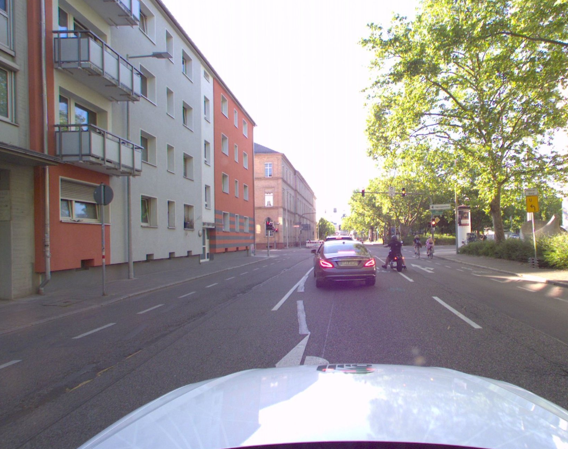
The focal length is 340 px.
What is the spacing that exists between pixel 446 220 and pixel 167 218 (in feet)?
181

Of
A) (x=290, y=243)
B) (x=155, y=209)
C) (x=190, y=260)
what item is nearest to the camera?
(x=155, y=209)

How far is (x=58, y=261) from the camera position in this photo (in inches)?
445

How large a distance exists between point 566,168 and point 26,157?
16975 millimetres

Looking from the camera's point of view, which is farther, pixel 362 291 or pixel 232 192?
pixel 232 192

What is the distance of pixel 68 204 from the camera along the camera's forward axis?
12.4m

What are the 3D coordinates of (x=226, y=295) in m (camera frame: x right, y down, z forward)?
(-1.55, 2.00, 10.01)

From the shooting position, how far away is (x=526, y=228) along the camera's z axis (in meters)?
16.2

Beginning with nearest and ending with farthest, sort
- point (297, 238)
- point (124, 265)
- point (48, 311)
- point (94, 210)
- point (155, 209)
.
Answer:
1. point (48, 311)
2. point (94, 210)
3. point (124, 265)
4. point (155, 209)
5. point (297, 238)

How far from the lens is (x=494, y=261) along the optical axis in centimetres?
1683

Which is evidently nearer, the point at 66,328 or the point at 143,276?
the point at 66,328

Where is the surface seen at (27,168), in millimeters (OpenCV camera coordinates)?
(-6889, -1497, 10728)

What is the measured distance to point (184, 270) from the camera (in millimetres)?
17386

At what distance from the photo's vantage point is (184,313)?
7.70 m

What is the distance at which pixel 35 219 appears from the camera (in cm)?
1082

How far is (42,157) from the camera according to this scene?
9.97 metres

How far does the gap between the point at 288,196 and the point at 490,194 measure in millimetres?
37250

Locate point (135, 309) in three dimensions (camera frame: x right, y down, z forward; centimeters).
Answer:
(-340, 200, 867)

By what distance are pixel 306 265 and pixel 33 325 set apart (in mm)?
13161

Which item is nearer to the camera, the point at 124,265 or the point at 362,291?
the point at 362,291

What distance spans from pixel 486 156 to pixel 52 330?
17.4 m

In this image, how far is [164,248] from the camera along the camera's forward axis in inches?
673

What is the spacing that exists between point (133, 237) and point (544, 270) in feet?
54.0
